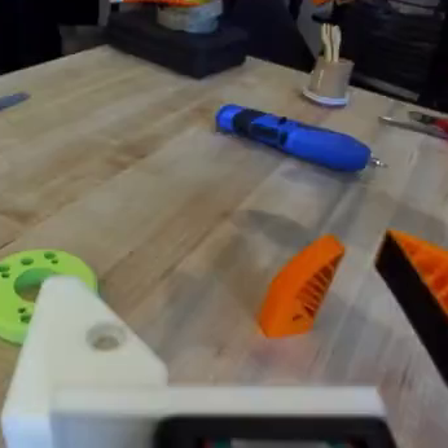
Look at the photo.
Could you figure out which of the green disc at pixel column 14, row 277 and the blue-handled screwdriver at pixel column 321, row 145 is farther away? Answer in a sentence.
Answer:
Of the green disc at pixel column 14, row 277 and the blue-handled screwdriver at pixel column 321, row 145, the one with the larger depth is the blue-handled screwdriver.
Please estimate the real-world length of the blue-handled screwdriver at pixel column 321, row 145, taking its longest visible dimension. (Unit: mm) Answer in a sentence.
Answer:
A ruler laid along the blue-handled screwdriver at pixel column 321, row 145 would read about 234 millimetres.
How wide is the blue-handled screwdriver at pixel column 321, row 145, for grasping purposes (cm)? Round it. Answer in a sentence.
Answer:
The real width of the blue-handled screwdriver at pixel column 321, row 145 is roughly 4 centimetres.
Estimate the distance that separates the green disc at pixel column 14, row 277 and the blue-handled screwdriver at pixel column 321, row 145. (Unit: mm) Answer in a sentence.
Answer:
The vector from the green disc at pixel column 14, row 277 to the blue-handled screwdriver at pixel column 321, row 145 has a length of 410 millimetres.
